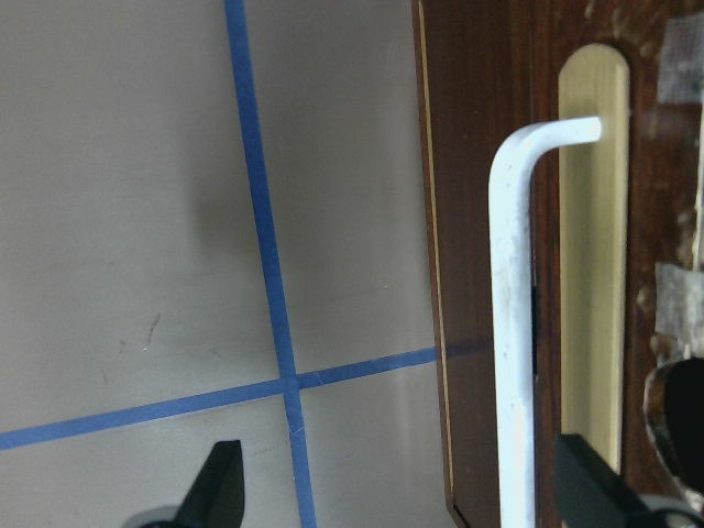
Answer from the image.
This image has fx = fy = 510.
Which is the closer of the two, the white handle near [512, 331] or pixel [670, 286]?
pixel [670, 286]
Report the depth difference of pixel [356, 432] with respect to pixel [194, 121]. Measure in cm.
6.0 cm
Give the depth of pixel [314, 454] relative to the camera. Measure in cm.
32.9 cm
Order pixel [158, 460] and pixel [463, 123] by distance to the camera: which is closest?
pixel [463, 123]
